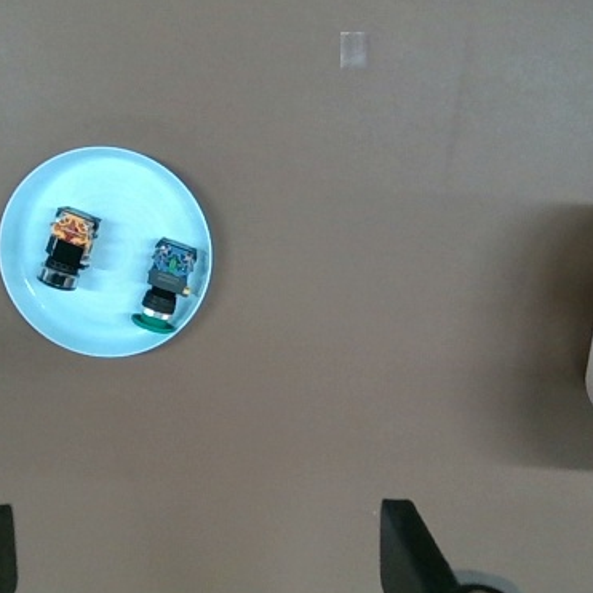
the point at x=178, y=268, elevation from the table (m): 0.028
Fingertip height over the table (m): 0.401
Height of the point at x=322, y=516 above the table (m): 0.000
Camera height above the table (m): 0.549
